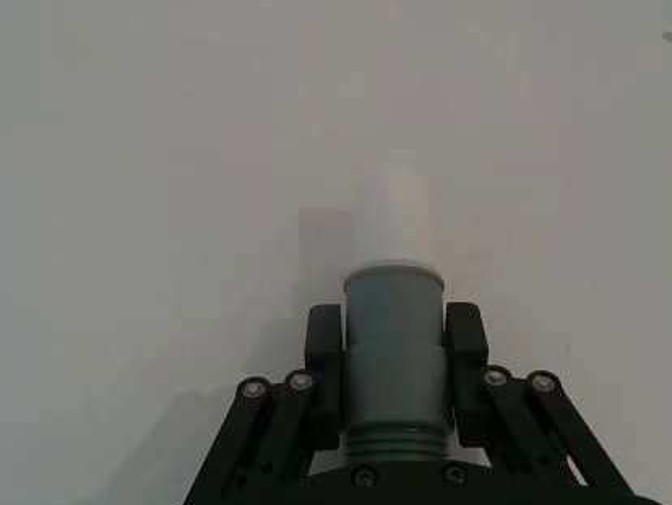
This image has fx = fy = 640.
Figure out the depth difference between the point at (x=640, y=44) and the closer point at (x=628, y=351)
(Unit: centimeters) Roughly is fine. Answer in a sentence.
The point at (x=640, y=44) is more remote from the camera than the point at (x=628, y=351) by 7cm.
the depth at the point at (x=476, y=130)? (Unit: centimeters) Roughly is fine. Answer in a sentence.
The distance from the camera to the point at (x=476, y=130) is 23cm.
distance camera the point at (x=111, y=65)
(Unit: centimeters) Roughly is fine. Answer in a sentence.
The point at (x=111, y=65) sits 25cm from the camera.
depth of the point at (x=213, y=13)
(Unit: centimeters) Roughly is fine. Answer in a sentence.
The depth at the point at (x=213, y=13) is 26cm.
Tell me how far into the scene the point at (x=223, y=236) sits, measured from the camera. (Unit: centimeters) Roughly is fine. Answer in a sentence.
The point at (x=223, y=236) lies at roughly 20cm from the camera.
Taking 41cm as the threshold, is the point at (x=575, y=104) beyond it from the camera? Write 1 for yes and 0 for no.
0
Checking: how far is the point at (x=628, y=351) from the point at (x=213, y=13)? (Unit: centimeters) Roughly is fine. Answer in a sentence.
A straight line from the point at (x=628, y=351) to the point at (x=213, y=13) would be 20cm long.
